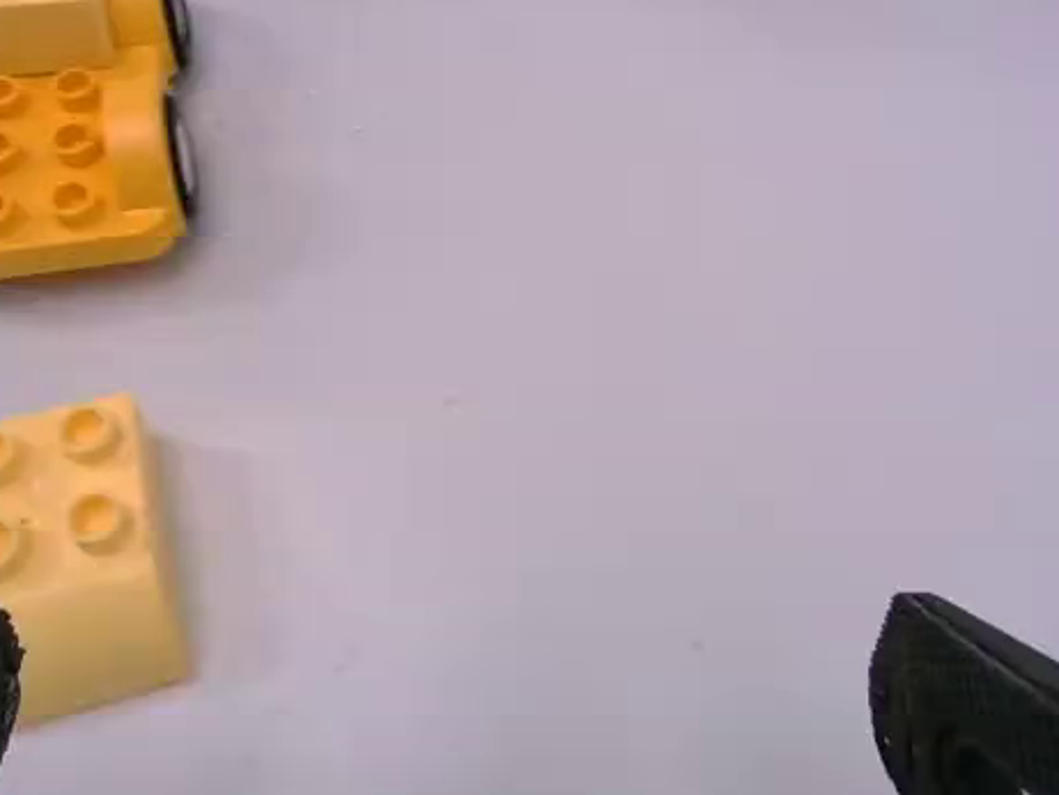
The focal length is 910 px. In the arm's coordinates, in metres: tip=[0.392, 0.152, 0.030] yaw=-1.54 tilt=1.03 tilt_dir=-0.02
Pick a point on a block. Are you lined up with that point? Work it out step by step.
Block: at (65, 552)
Going straight down, the gripper lands at: (425, 743)
Gap right in the image ~ -0.059 m
Gap up in the image ~ 0.026 m
Image right, in the arm's axes = (cos(yaw), sin(yaw)) = (cos(-1.54), sin(-1.54)) = (0.031, -1.000)
Image up, in the arm's axes = (-sin(yaw), cos(yaw)) = (1.000, 0.031)
Move = gap right * image right + gap up * image up = -0.059 * (0.031, -1.000) + 0.026 * (1.000, 0.031) = (0.024, 0.060) m
Goal = tip + move = (0.392, 0.152) + (0.024, 0.060) = (0.416, 0.212) m
Length of the move = sqrt(0.024**2 + 0.060**2) = 0.065 m
Lined up (within 0.02 m)? 0.065 >= 0.02, so no
